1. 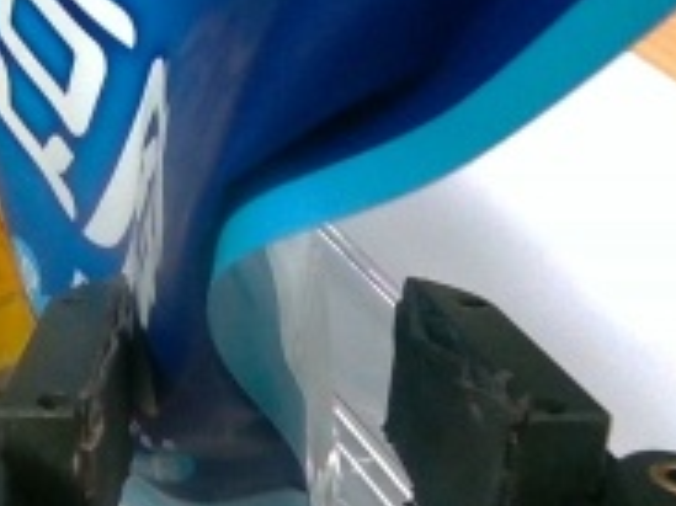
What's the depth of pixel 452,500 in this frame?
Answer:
8.8 cm.
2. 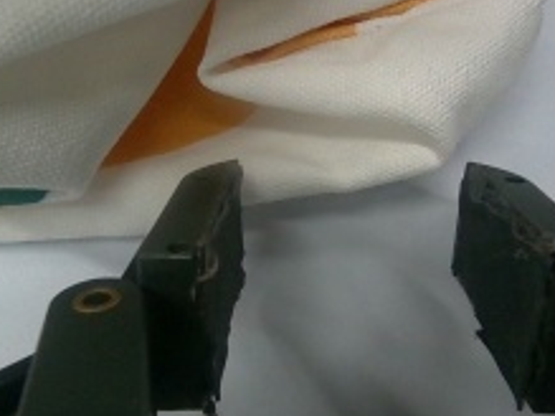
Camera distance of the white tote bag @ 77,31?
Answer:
7.6 cm.
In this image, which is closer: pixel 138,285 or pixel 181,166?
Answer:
Pixel 138,285.
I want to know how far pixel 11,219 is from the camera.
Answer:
12.7 cm.
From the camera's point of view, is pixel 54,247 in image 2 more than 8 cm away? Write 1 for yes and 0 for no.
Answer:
1
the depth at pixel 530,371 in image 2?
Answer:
7.4 cm.
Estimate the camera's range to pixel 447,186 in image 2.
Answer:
13.3 cm.
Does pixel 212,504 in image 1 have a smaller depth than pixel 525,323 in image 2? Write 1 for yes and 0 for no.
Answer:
0
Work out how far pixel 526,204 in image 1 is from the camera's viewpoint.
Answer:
29.7 cm.
